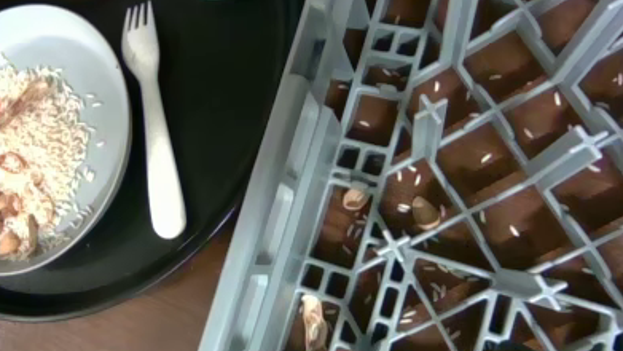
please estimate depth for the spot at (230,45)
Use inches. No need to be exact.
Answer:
13
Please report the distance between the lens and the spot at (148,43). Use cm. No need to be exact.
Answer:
32
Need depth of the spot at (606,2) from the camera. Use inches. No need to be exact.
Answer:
8
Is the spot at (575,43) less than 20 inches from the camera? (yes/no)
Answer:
Yes
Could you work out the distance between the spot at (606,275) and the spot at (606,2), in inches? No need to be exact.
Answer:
5
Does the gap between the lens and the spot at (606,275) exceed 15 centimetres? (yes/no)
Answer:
Yes
